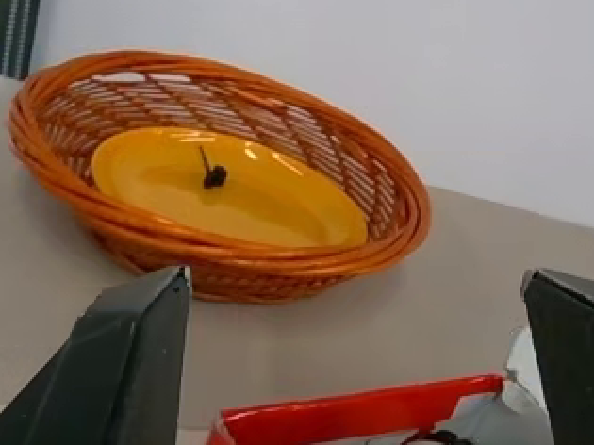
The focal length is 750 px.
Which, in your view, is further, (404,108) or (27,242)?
(404,108)

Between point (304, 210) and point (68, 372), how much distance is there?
1.477 ft

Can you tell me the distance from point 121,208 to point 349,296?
0.583 feet

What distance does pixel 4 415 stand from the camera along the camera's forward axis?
6.8cm

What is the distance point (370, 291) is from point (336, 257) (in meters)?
0.11

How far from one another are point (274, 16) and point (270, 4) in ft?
0.04

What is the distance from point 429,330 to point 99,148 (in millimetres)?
243

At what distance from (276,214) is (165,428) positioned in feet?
1.41

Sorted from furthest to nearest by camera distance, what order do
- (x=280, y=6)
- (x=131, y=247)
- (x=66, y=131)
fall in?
(x=280, y=6) > (x=66, y=131) > (x=131, y=247)

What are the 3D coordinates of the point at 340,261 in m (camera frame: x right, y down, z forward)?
(0.023, 0.021, 0.398)

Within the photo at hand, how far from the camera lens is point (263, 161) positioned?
0.54m

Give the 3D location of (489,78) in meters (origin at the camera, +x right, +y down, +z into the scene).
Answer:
(0.209, -0.157, 0.818)

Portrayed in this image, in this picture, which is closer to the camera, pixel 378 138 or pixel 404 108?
pixel 378 138

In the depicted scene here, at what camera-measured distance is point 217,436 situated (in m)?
0.24

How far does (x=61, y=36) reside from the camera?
77.5cm

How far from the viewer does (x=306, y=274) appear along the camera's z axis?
0.39m

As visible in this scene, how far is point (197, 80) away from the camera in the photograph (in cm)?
57.2

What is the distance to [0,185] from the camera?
0.47m

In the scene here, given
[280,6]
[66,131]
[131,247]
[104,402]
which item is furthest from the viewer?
[280,6]

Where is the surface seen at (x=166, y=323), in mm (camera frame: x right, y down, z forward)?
(-15, 12, 86)

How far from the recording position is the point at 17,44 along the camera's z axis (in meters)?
0.77

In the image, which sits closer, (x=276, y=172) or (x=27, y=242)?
(x=27, y=242)

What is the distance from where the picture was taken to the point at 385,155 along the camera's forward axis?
1.762 feet
